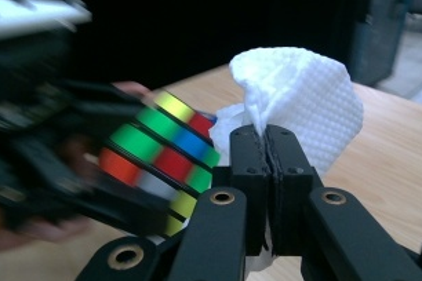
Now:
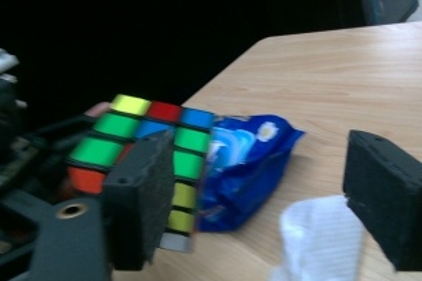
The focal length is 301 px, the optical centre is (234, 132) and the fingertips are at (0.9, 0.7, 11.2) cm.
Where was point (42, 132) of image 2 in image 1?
[70, 86]
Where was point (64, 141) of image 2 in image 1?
[89, 105]
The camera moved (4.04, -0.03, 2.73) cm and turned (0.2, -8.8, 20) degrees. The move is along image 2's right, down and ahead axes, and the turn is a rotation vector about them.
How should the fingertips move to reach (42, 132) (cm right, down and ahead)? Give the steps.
In image 1: (70, 86)
Lens distortion: small
Corrected for the turn = (70, 86) rotated by (-0.2, 8.8, -20) degrees = (120, 137)
Shift in x = 120 - 42 = 78 px
Pixels from centre = 120 - 234 = -114 px
Depth = (focal length × move right - pixels from centre × move ahead) / shift = (301 × 4.04 - (-114) × 2.73) / 78 = (1216.04 - (-311.22)) / 78 = 1527.26 / 78 = 19.6 cm
Right of the camera ≈ -12.7 cm
Down from the camera ≈ 0.1 cm
Offset = (right, down, depth) - fingertips = (-12.7, 0.1, 19.6) - (0.9, 0.7, 11.2) = (-13.6, -0.6, 8.4) cm
Between the fingers? no
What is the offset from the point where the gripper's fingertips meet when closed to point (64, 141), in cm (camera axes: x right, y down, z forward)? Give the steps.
In image 1: (89, 105)
Lens distortion: small
Corrected for the turn = (89, 105) rotated by (-0.2, 8.8, -20) degrees = (141, 148)
Shift in x = 141 - 64 = 77 px
Pixels from centre = 141 - 234 = -93 px
Depth = (focal length × move right - pixels from centre × move ahead) / shift = (301 × 4.04 - (-93) × 2.73) / 77 = (1216.04 - (-253.89)) / 77 = 1469.93 / 77 = 19.1 cm
Right of the camera = (x - centre x) × depth / focal length = (64 - 234) × 19.1 / 301 = -10.8 cm
Down from the camera = (y - centre y) × depth / focal length = (141 - 132) × 19.1 / 301 = 0.6 cm
Offset = (right, down, depth) - fingertips = (-10.8, 0.6, 19.1) - (0.9, 0.7, 11.2) = (-11.7, -0.1, 7.9) cm
Between the fingers? no
